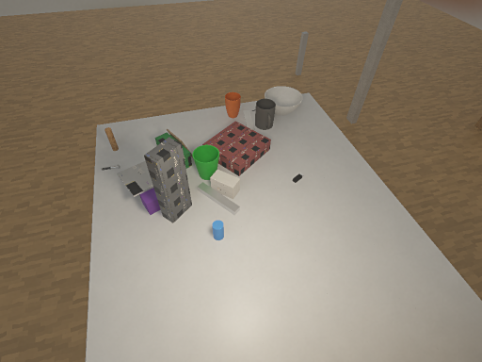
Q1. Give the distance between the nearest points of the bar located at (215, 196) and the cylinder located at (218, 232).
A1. Roughly 2.6 inches.

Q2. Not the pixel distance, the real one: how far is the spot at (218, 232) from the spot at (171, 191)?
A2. Roughly 6.2 inches.

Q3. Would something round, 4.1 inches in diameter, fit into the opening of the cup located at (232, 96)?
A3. No.

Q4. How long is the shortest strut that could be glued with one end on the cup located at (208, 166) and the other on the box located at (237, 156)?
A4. Roughly 0.8 inches.

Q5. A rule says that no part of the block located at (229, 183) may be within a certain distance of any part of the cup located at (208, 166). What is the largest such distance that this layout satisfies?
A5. Roughly 0.4 inches.

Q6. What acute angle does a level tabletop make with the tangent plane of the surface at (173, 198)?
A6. Roughly 90°.

